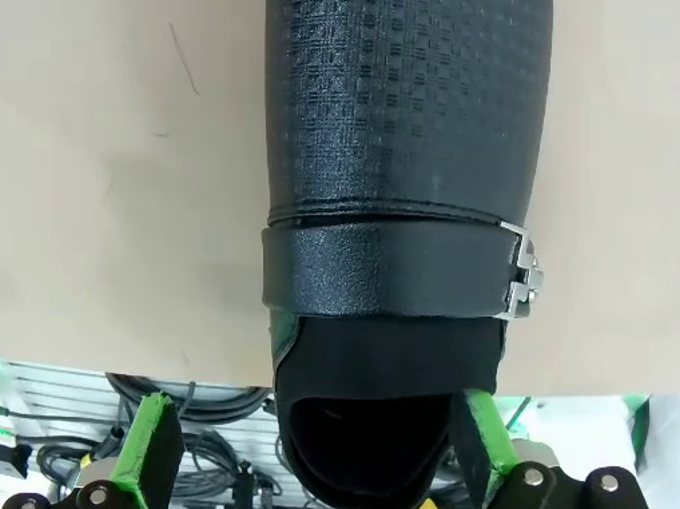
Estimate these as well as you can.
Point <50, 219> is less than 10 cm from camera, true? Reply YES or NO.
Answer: NO.
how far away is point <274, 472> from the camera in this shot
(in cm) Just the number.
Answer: 63.5
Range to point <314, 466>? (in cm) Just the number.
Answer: 15.3
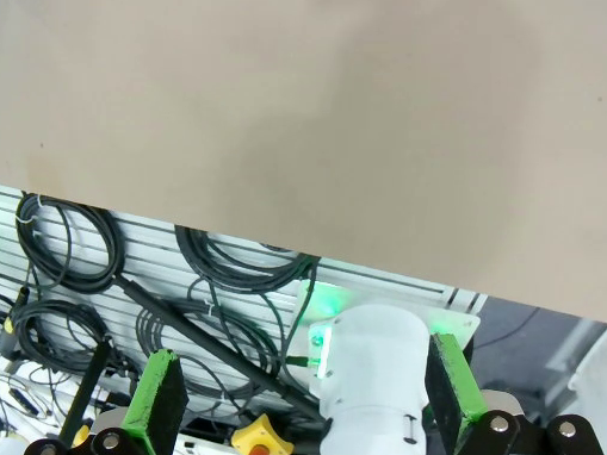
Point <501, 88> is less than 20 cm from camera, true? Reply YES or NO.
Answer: NO.
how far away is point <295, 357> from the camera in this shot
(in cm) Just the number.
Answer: 57.7
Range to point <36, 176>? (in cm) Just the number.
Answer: 33.7
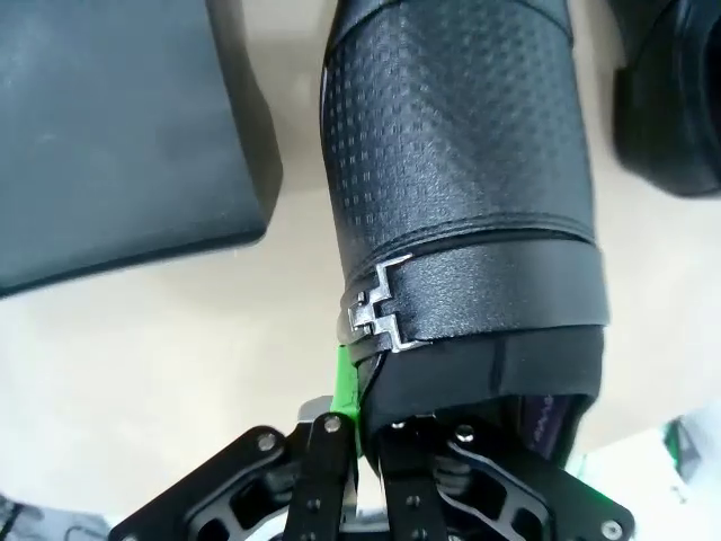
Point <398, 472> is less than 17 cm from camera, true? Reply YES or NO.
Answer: YES.
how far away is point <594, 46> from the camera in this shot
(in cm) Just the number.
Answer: 19.6
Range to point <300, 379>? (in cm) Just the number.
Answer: 28.2
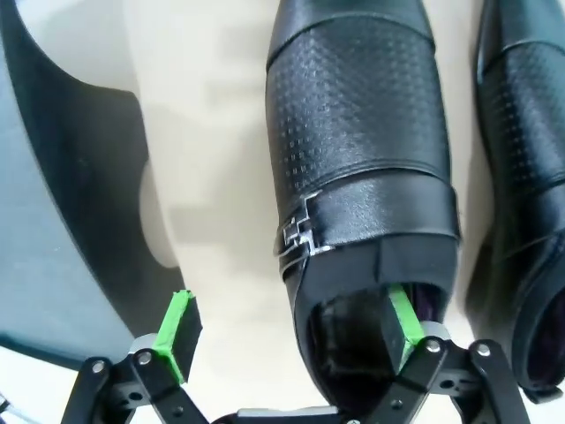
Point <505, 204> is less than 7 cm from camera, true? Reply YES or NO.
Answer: NO.
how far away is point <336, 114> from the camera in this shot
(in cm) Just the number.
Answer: 12.3
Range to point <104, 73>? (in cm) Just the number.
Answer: 17.2
